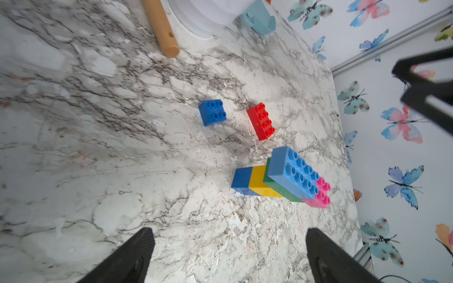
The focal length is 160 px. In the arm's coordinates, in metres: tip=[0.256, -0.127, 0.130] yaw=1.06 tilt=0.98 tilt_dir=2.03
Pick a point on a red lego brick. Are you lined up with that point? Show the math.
Red lego brick: at (258, 115)
Where the gripper would land, going straight down: (162, 215)
Offset right in the picture ≈ 0.154 m
Offset up in the picture ≈ 0.156 m
Picture right, in the arm's axes = (cos(yaw), sin(yaw)) = (cos(1.06), sin(1.06)) = (0.489, 0.872)
Picture up, in the arm's axes = (-sin(yaw), cos(yaw)) = (-0.872, 0.489)
Move = offset right × picture right + offset up × picture up = 0.154 × (0.489, 0.872) + 0.156 × (-0.872, 0.489) = (-0.061, 0.211) m
Target = tip + move = (0.256, -0.127) + (-0.061, 0.211) = (0.195, 0.084) m
Distance to move = √((-0.061)² + 0.211²) = 0.220 m
Lined up (within 0.02 m)? 0.220 ≥ 0.02, so no
